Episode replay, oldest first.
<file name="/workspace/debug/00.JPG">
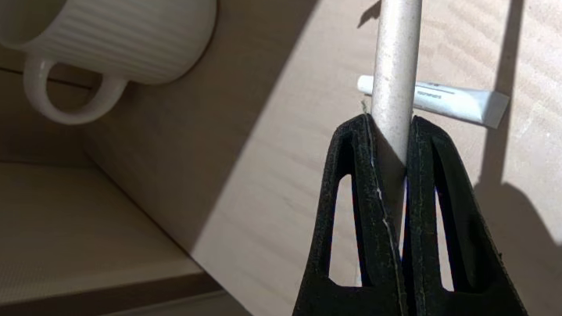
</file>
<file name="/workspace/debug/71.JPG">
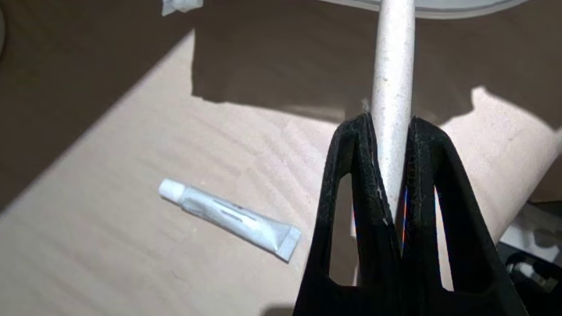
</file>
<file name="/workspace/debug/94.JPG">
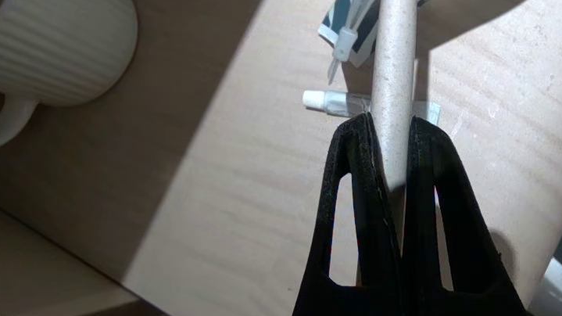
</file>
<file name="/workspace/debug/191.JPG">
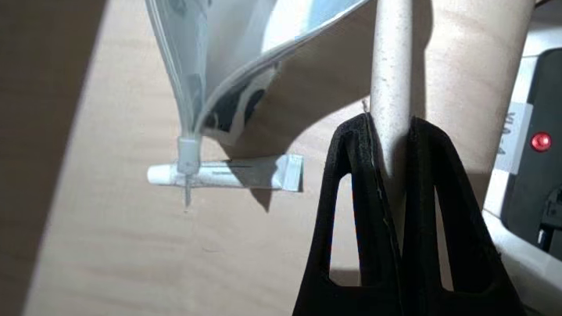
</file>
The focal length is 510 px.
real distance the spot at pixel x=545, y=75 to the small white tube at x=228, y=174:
59.5cm
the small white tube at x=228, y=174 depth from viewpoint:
24.7cm
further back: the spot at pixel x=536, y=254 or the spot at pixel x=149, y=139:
The spot at pixel x=536, y=254
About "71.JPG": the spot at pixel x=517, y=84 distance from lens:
27.9cm
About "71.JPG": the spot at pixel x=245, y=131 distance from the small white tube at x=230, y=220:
5.0cm
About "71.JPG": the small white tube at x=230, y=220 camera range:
25.6cm
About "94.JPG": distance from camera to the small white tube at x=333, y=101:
27.2cm
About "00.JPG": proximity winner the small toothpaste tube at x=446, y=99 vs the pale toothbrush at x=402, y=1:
The pale toothbrush
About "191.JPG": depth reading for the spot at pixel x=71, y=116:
27.5cm
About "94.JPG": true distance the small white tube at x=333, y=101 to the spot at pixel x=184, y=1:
11.9cm
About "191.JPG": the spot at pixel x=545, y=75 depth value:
67.2cm
